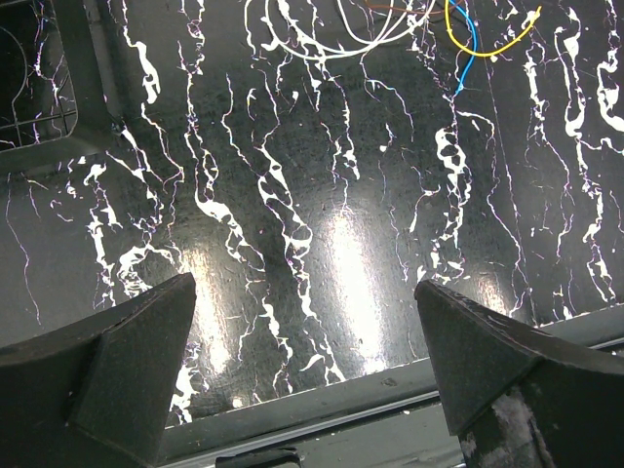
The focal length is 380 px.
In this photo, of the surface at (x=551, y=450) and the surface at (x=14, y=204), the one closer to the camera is the surface at (x=551, y=450).
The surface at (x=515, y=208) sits 35.4 centimeters from the camera.
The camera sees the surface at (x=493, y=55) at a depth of 34.9 centimeters.
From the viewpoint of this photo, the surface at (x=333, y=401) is 34.5 centimeters away.
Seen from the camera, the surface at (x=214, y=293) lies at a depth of 32.7 centimeters.
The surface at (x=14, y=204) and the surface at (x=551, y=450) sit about 38.3 centimeters from each other.
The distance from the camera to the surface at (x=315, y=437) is 33.9 centimeters.
